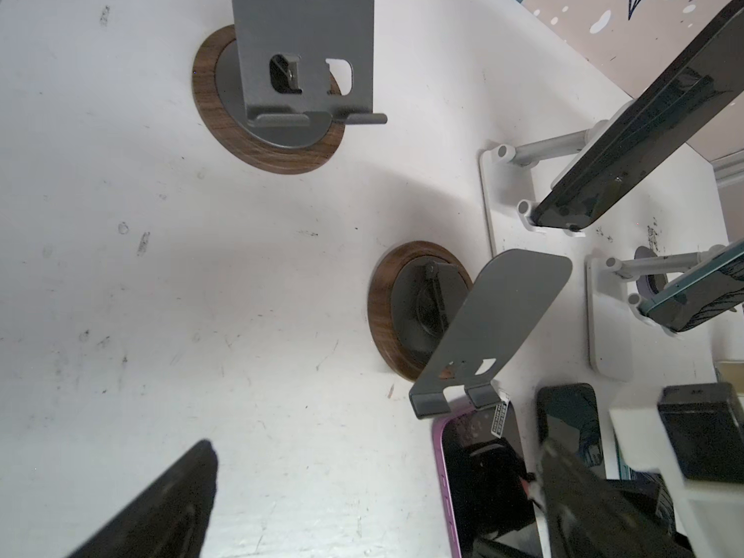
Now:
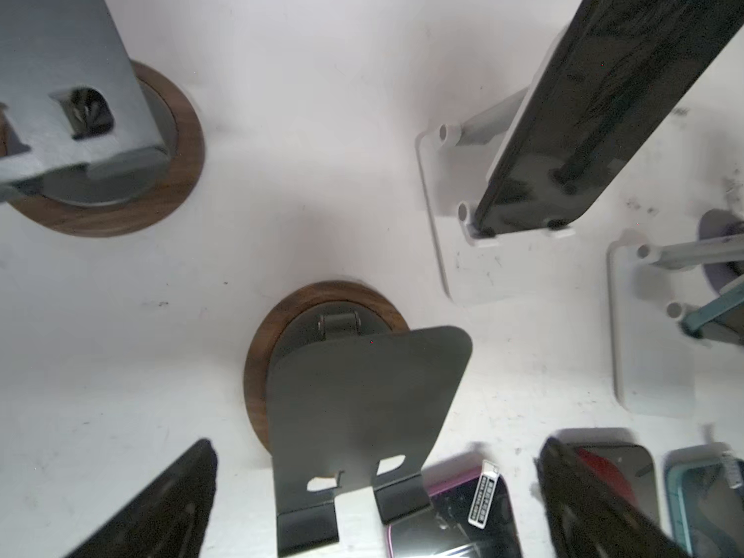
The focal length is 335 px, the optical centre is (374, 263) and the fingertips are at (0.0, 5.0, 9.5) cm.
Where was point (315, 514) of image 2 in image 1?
[434, 397]
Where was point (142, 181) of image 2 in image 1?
[314, 136]
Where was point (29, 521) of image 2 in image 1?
[218, 386]
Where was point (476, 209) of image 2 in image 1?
[537, 205]
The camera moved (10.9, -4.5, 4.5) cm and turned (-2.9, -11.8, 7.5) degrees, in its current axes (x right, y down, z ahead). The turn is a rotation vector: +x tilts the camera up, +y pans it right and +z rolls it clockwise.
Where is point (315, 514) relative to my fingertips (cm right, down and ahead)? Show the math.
Same point in image 1: (434, 397)
Lens distortion: small
With the camera's turn undone = (434, 397) rotated by (2.9, 11.8, -7.5) degrees = (524, 372)
Parallax in x = 524 − 315 = 209 px
Pixels from centre = 524 − 374 = 150 px
Depth = (focal length × move right − pixels from centre × move ahead) / parallax = (335 × 10.9 − 150 × 4.5) / 209 = (3651.5 − 675) / 209 = 2976.5 / 209 = 14.2 cm
Right of the camera ≈ -2.6 cm
Down from the camera ≈ 9.9 cm
Offset = (right, down, depth) − fingertips = (-2.6, 9.9, 14.2) − (0.0, 5.0, 9.5) = (-2.6, 4.9, 4.7) cm
If I closed now, would that point be between the fingertips? no
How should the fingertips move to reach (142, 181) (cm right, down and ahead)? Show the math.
Same point in image 1: (314, 136)
Lens distortion: small
With the camera's turn undone = (314, 136) rotated by (2.9, 11.8, -7.5) degrees = (366, 124)
Parallax in x = 366 − 142 = 224 px
Pixels from centre = 366 − 374 = -8 px
Depth = (focal length × move right − pixels from centre × move ahead) / parallax = (335 × 10.9 − (-8) × 4.5) / 224 = (3651.5 − (-36)) / 224 = 3687.5 / 224 = 16.5 cm
Right of the camera ≈ -11.5 cm
Down from the camera ≈ -3.8 cm
Offset = (right, down, depth) − fingertips = (-11.5, -3.8, 16.5) − (0.0, 5.0, 9.5) = (-11.5, -8.8, 7.0) cm
If I closed now, would that point be between the fingertips? no
